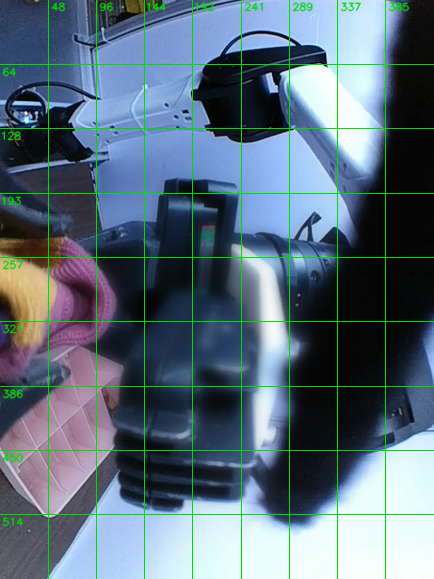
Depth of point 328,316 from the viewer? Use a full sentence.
The camera is separated from point 328,316 by 154 mm.

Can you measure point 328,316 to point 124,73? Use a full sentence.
From point 328,316 to point 124,73 it is 666 mm.

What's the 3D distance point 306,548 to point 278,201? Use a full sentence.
Point 278,201 lies at a distance from point 306,548 of about 722 mm.

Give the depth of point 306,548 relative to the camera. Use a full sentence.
From the lens, point 306,548 is about 467 mm away.

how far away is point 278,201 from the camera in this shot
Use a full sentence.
In camera coordinates, point 278,201 has a depth of 578 mm.

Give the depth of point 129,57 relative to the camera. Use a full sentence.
Point 129,57 appears at a camera distance of 505 mm.

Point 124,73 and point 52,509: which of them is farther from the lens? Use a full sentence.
Of the pair point 124,73 and point 52,509, the one farther out is point 124,73.

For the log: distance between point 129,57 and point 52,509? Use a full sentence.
The direct distance between point 129,57 and point 52,509 works out to 878 mm.

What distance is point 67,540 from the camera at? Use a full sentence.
The distance between the camera and point 67,540 comes out to 456 mm.

